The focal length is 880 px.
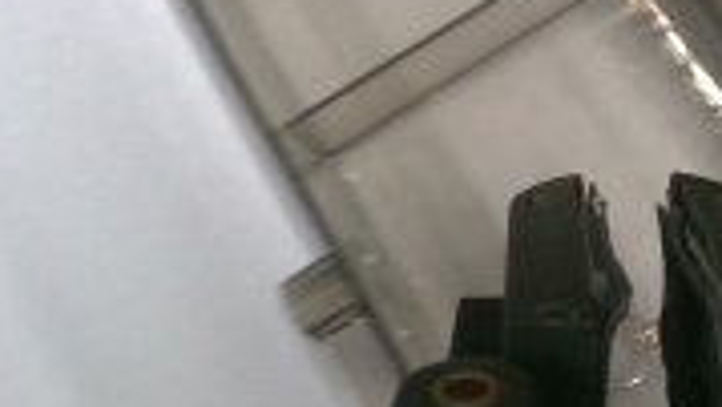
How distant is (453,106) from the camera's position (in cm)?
14.3

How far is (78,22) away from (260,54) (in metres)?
0.033

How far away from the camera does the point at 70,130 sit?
0.159 metres

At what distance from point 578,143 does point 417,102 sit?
0.027 meters

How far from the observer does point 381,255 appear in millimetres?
141

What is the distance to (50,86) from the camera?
6.37 inches

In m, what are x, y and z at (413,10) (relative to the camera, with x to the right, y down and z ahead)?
(0.009, -0.032, 0.148)

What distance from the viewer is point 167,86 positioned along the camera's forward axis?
0.157 metres

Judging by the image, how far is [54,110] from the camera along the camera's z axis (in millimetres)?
161

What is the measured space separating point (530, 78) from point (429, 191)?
0.081ft

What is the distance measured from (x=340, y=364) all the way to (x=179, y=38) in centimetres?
6.2

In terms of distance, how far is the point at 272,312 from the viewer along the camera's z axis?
144 mm

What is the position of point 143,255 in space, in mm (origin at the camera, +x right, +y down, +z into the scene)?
(-34, 8, 151)

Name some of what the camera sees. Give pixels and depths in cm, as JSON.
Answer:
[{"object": "small latch", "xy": [324, 296], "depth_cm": 12.2}]

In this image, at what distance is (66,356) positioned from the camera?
150 mm
